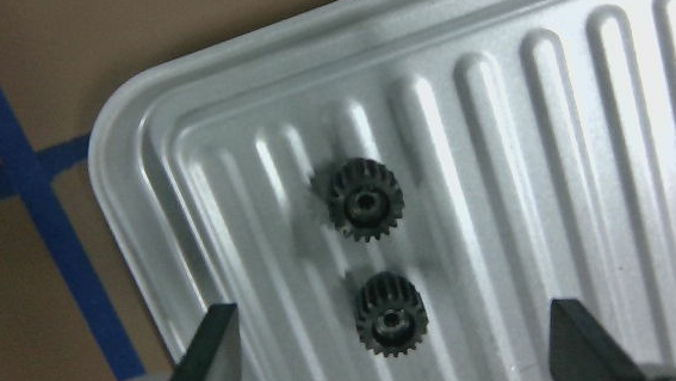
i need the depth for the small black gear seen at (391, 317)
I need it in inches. 6.6 in.
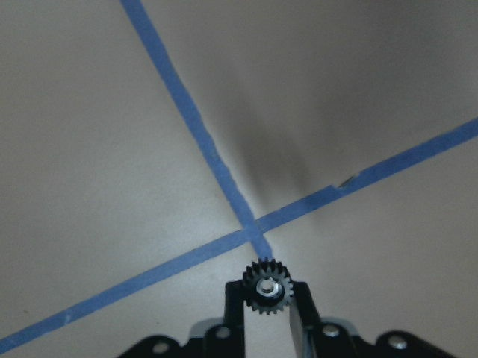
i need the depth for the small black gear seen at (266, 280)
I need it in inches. 5.8 in.
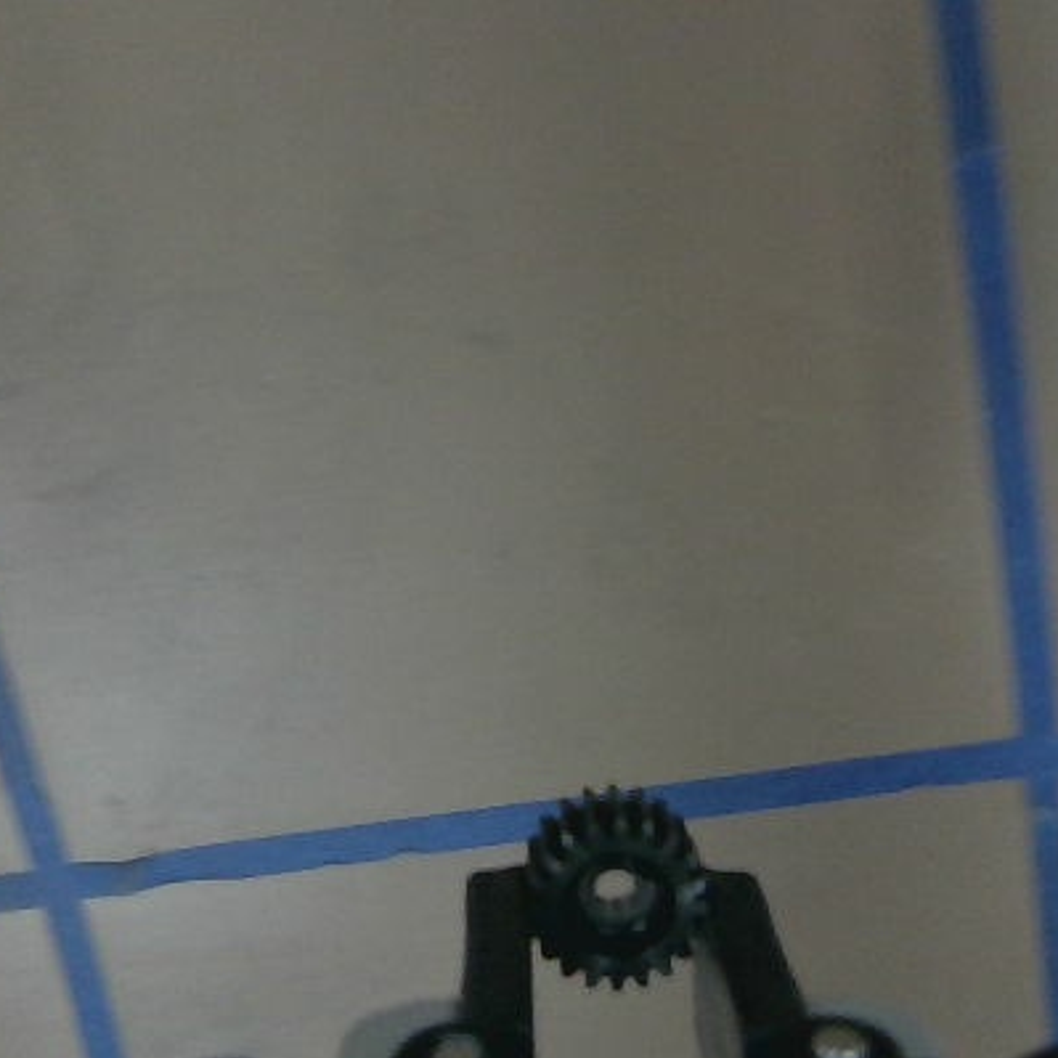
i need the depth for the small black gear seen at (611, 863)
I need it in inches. 5.9 in.
